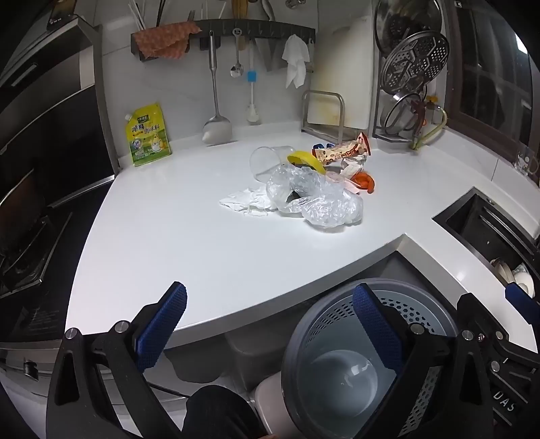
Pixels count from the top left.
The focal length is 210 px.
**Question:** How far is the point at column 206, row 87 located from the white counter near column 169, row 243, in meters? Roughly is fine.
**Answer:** 0.53 m

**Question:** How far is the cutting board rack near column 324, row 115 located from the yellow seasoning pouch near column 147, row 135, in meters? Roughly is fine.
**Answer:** 0.57 m

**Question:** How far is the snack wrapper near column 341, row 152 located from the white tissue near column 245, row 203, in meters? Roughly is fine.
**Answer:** 0.22 m

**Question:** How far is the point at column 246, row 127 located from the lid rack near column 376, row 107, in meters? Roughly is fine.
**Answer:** 0.44 m

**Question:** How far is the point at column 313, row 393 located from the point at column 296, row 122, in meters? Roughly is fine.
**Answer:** 0.85 m

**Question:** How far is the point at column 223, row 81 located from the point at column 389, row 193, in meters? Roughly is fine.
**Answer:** 0.57 m

